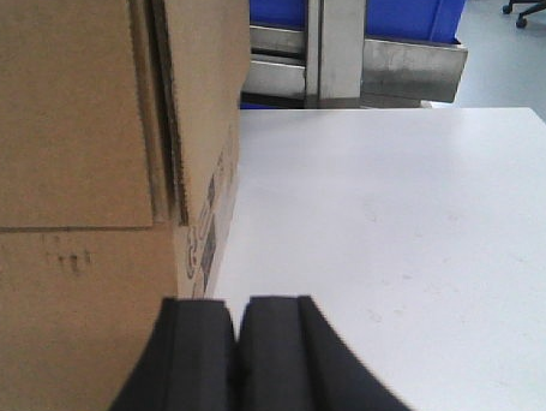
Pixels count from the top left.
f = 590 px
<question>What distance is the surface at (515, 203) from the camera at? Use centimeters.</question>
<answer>50.5 cm</answer>
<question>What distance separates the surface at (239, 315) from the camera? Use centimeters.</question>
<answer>39.0 cm</answer>
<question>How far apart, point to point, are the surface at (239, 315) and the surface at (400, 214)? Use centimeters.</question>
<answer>17.4 cm</answer>
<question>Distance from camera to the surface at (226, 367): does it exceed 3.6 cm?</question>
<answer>yes</answer>
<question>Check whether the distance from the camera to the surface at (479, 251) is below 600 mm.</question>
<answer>yes</answer>
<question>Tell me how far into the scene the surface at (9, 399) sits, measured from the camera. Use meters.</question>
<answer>0.313 m</answer>
